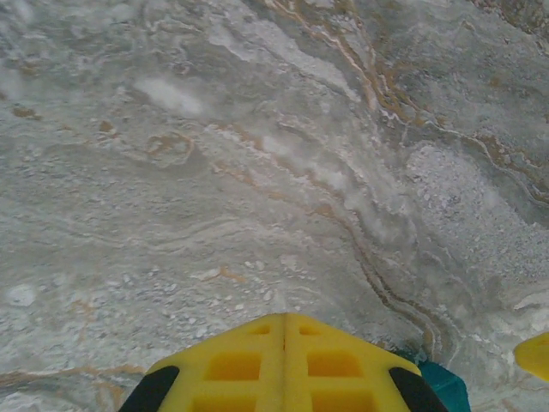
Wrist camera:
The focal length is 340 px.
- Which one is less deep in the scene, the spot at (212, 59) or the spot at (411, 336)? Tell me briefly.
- It's the spot at (212, 59).
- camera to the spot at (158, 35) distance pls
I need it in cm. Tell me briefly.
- It's about 16.4 centimeters away.
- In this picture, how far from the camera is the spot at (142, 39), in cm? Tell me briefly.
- Depth: 16.2 centimeters.
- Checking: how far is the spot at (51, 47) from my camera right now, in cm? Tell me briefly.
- Looks like 15.2 centimeters.
